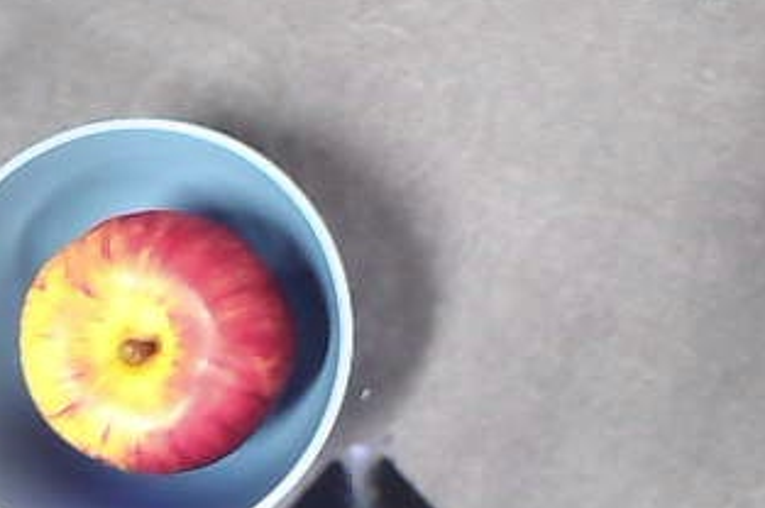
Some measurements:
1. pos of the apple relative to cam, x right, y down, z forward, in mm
-54, 15, 290
